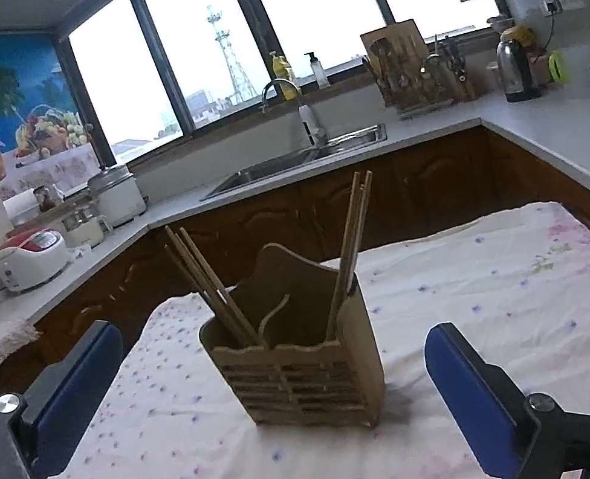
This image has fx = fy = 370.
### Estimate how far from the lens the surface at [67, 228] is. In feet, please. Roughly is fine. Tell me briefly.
5 ft, roughly.

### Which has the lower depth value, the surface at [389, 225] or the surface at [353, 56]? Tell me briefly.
The surface at [389, 225] is closer.

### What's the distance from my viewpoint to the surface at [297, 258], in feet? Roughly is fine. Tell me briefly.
It's about 1 ft away.

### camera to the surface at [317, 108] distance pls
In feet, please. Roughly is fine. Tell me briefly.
Roughly 6 ft from the viewpoint.

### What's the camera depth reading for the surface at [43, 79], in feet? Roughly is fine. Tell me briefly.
That's 6 ft.

